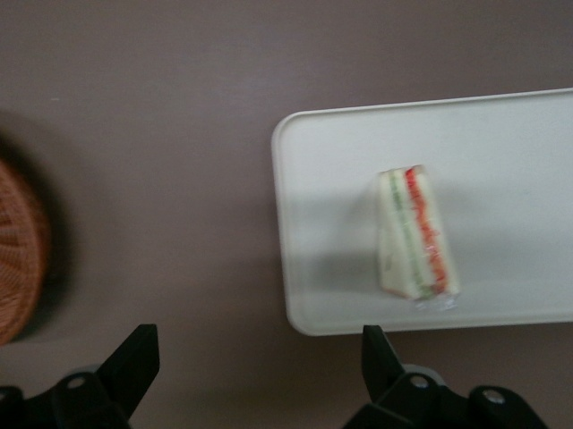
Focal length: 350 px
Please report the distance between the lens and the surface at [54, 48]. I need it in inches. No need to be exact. 15 inches.
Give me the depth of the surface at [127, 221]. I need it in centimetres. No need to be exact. 41 centimetres.
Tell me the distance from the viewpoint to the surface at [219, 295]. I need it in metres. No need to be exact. 0.43 metres.
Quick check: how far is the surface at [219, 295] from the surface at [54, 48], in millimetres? 331 millimetres.
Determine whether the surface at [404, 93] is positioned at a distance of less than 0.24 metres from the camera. No.
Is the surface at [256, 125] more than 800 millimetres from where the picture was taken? No.
